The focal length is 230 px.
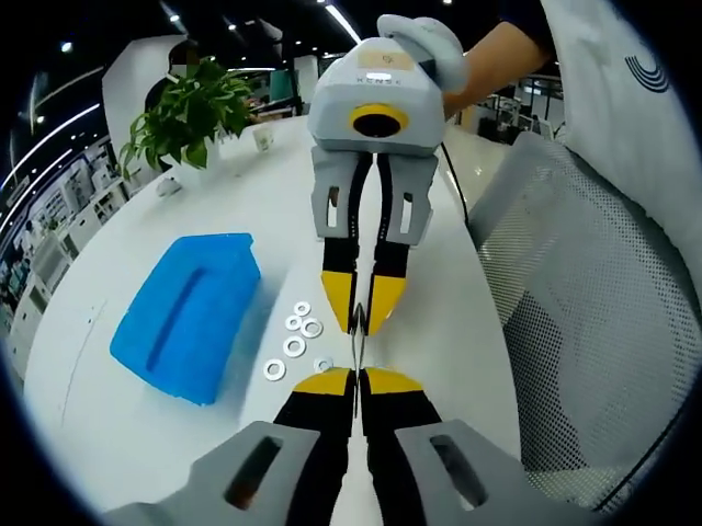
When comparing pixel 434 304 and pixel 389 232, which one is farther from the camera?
pixel 434 304

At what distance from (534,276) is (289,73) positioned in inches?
72.83

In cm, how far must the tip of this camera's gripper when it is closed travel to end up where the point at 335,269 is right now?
6.8

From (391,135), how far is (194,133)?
527 millimetres

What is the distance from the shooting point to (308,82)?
4.569 metres

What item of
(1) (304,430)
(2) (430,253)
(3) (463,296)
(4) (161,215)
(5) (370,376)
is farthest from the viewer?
(4) (161,215)

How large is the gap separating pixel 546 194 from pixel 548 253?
0.066 metres

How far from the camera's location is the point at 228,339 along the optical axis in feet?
0.579

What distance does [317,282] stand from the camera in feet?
0.771

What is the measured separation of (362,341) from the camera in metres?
0.175

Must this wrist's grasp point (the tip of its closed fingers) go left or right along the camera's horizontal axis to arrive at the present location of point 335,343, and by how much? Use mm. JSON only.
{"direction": "left", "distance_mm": 20}

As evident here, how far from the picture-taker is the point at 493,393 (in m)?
0.136

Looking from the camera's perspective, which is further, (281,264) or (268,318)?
(281,264)

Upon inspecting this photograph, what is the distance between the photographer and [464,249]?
0.848ft

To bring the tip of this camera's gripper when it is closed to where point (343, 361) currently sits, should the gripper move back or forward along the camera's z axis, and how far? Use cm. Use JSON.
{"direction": "forward", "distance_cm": 5.6}

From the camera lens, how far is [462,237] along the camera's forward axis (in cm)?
27.5

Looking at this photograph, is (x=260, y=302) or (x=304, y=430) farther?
(x=260, y=302)

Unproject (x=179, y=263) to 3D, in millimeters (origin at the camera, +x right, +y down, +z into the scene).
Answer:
(-215, -1, 224)

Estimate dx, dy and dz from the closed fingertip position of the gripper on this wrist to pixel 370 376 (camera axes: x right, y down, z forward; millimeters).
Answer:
(3, -6, -16)

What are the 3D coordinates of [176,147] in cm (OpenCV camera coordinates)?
(-40.3, -26.3, 35.3)

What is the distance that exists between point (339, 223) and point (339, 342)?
0.098m

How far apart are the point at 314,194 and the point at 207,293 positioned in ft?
0.592

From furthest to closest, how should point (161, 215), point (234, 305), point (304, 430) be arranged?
point (161, 215) → point (234, 305) → point (304, 430)

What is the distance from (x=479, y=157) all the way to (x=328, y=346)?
367.6cm

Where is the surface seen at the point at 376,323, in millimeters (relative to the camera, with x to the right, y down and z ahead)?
(15, 41, 155)

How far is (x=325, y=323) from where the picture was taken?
19.9 centimetres

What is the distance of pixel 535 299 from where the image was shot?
18.1 cm
